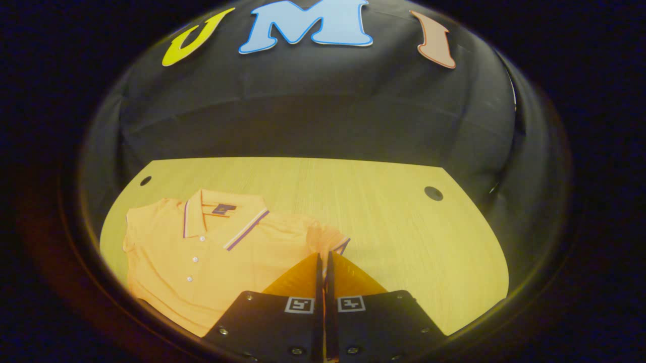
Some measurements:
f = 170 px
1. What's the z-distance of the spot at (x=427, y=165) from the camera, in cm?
That's 43.8 cm.
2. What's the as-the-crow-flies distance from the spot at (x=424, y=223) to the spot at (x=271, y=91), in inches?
approx 18.7 in
